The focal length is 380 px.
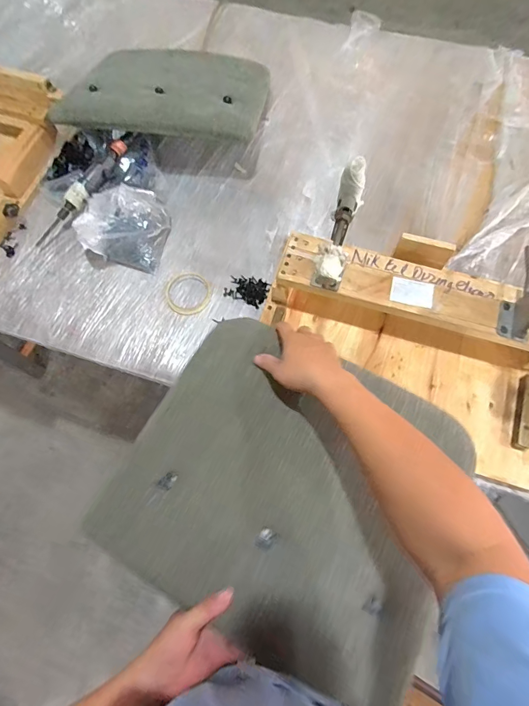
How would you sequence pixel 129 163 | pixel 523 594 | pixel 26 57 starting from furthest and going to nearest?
pixel 26 57 → pixel 129 163 → pixel 523 594

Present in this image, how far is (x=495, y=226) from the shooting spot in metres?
0.825

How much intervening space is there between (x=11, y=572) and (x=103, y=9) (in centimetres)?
183.3

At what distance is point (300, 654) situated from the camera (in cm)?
44.0

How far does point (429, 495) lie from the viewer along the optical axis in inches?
13.17

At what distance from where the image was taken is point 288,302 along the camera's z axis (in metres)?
0.771

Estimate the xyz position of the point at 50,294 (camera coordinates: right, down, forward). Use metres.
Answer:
(-0.451, -0.123, 0.806)

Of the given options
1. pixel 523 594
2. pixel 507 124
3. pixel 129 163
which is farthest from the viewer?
pixel 507 124

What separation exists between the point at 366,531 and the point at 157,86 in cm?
95.2

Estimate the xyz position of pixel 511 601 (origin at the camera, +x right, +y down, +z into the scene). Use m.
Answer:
(0.158, 0.158, 0.244)

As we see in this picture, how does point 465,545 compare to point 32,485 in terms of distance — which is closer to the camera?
point 465,545

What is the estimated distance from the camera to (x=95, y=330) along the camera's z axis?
30.32 inches

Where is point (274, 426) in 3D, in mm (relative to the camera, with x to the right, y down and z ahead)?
(15, 102, 532)

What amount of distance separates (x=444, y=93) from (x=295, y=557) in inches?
46.20

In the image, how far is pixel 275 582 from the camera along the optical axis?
1.531 ft

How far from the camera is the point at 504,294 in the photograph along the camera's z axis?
26.59 inches

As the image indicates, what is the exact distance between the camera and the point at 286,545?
0.482m

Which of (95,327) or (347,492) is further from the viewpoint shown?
(95,327)

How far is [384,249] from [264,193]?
1.018 ft

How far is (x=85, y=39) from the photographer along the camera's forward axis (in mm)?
1088

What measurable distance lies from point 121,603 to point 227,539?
100.8 cm

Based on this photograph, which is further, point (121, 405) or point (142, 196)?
point (121, 405)

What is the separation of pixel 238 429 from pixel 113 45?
3.965 ft
